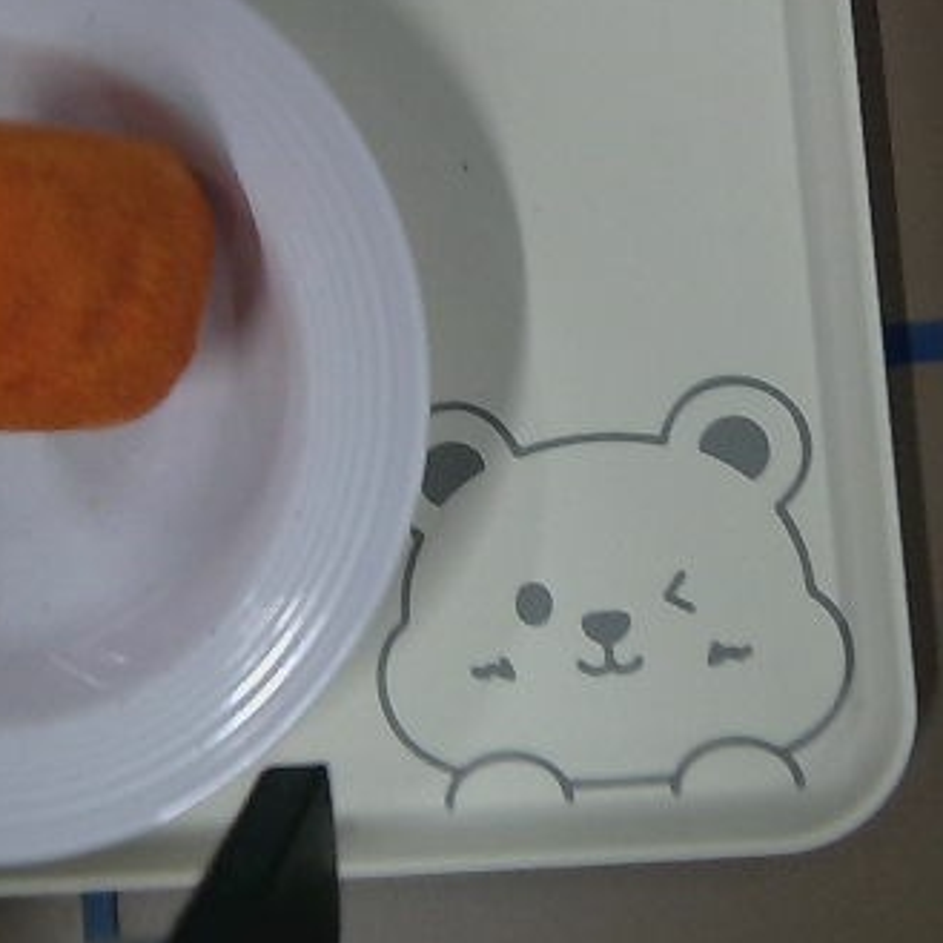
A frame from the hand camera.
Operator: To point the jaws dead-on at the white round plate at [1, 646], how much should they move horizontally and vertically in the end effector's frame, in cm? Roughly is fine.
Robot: left: 17 cm; down: 5 cm
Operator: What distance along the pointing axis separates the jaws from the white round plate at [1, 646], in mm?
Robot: ~172 mm
